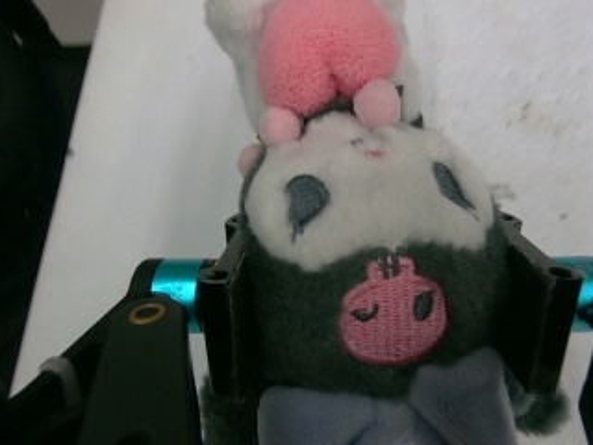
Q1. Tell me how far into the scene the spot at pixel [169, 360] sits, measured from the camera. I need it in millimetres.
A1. 58 millimetres.

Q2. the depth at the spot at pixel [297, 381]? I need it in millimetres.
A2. 74 millimetres.

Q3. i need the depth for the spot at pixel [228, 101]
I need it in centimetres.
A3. 16.0 centimetres.

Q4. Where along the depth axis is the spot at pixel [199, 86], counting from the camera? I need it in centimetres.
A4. 16.4 centimetres.

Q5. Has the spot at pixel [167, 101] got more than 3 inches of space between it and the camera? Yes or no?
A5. Yes.

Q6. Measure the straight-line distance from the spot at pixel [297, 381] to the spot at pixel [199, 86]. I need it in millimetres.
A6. 129 millimetres.

